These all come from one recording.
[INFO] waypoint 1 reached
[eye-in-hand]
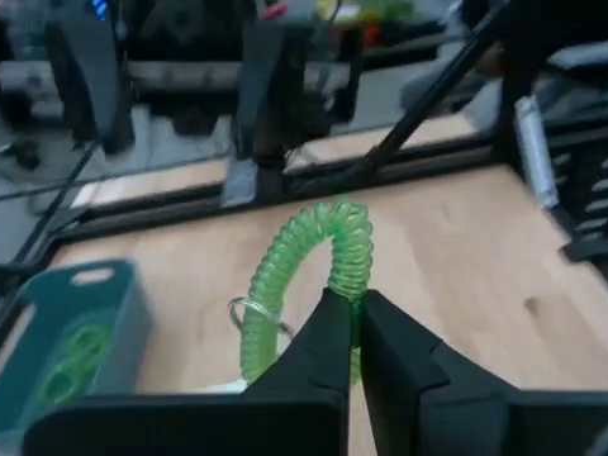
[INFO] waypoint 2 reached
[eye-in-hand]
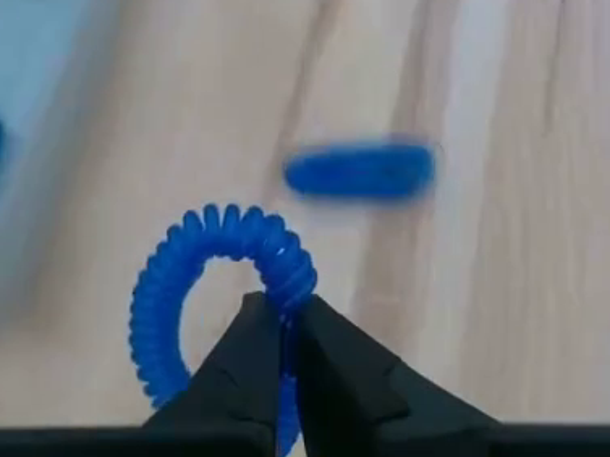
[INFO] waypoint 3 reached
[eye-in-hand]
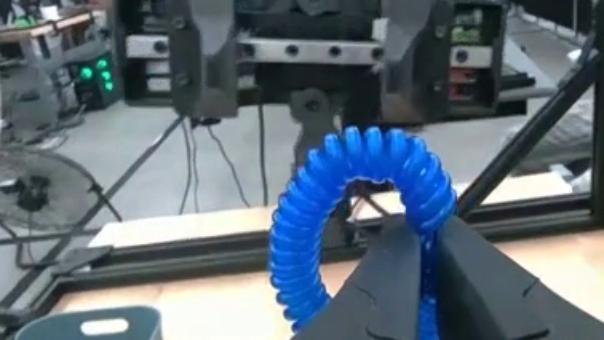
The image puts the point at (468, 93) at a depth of 26 cm.
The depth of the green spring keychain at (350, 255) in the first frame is 10 cm.
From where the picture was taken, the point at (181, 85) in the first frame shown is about 21 cm away.
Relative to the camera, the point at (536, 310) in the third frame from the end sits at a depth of 43 cm.
